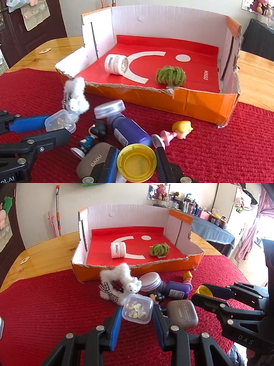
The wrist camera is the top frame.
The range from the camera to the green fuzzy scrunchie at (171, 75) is 0.215 metres.
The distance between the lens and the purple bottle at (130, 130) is 0.154 metres.
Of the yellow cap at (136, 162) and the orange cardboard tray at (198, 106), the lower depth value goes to the yellow cap.
